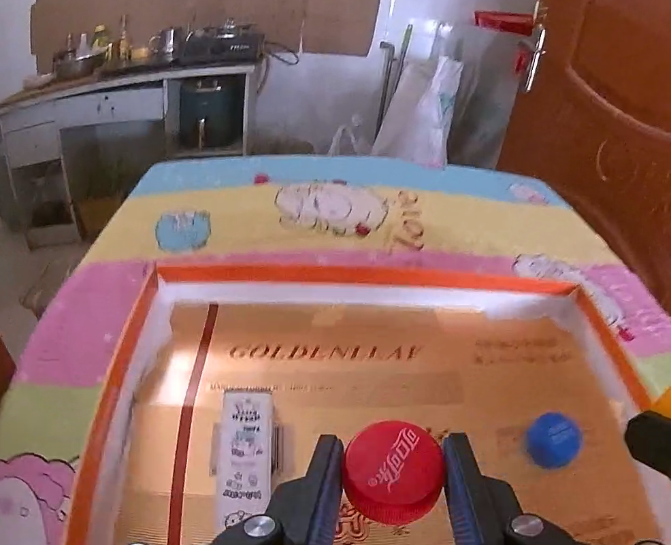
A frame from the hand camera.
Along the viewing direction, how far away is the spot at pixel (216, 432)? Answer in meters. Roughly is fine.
0.19 m.
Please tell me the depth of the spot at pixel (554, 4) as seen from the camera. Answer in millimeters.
756 mm.
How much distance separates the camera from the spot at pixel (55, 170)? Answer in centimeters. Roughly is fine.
156 cm.
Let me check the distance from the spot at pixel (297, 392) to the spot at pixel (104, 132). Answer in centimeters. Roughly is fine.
191 cm.
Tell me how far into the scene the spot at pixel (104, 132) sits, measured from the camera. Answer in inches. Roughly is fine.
64 in.
